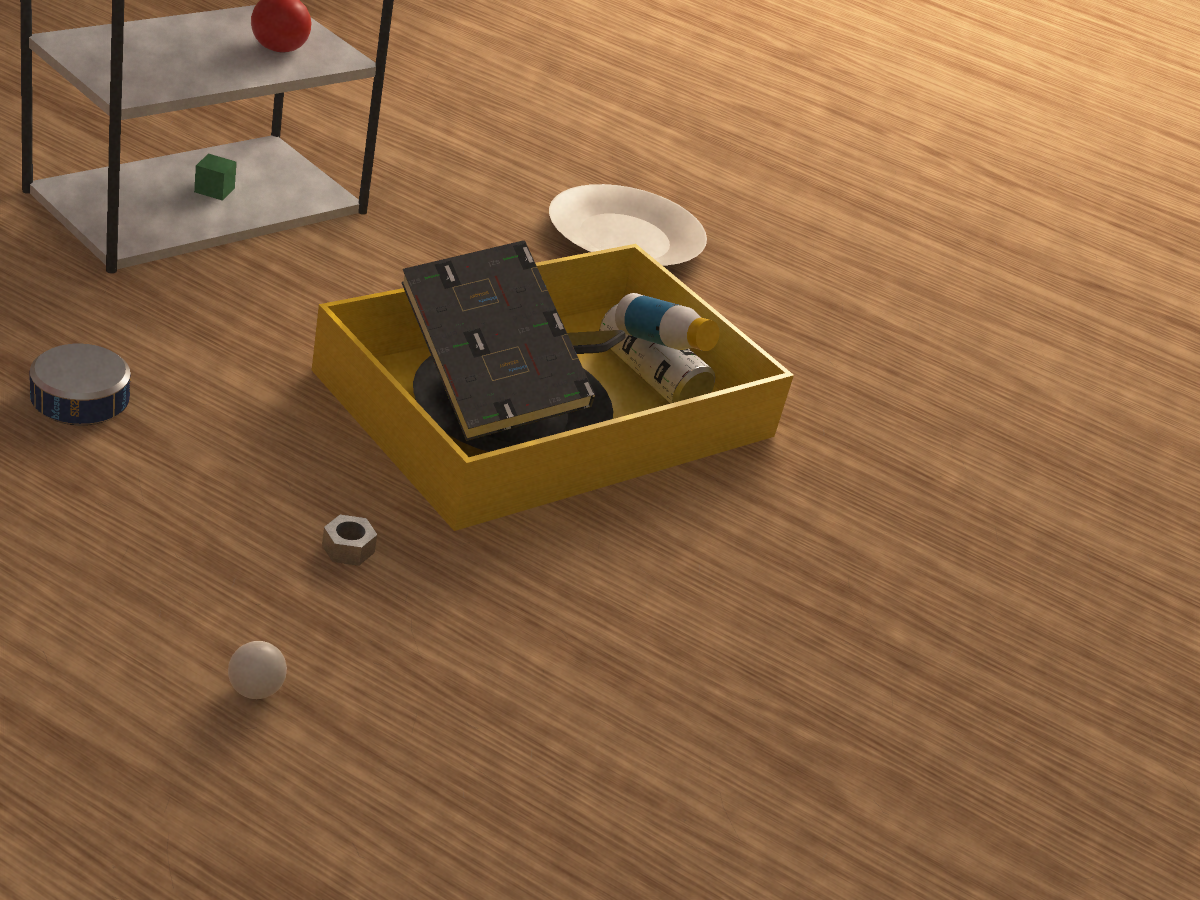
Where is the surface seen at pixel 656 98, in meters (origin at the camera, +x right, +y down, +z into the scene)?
(0.078, -0.482, 2.262)

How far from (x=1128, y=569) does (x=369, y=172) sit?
901 mm

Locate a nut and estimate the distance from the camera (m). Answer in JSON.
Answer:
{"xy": [349, 540], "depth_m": 1.363}

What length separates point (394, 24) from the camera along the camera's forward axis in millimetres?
2291

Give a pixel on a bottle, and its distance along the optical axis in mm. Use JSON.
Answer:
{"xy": [665, 323], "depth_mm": 1579}

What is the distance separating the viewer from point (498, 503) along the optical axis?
1.446 m

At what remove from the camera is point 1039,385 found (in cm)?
183.3

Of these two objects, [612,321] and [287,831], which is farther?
[612,321]

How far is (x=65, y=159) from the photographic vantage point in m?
1.816

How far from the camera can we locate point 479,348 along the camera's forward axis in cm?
149.3

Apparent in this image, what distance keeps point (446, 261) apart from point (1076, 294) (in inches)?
34.78

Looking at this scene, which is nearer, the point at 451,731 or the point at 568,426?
the point at 451,731

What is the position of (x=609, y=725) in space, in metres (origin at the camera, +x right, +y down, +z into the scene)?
(0.007, 0.214, 1.279)

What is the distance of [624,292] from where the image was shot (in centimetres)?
178.2

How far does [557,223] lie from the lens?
1877mm

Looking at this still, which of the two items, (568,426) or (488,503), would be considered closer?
(488,503)

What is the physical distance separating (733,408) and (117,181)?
0.634m

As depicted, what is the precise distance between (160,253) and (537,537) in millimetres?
539

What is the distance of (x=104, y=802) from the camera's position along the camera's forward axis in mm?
1126
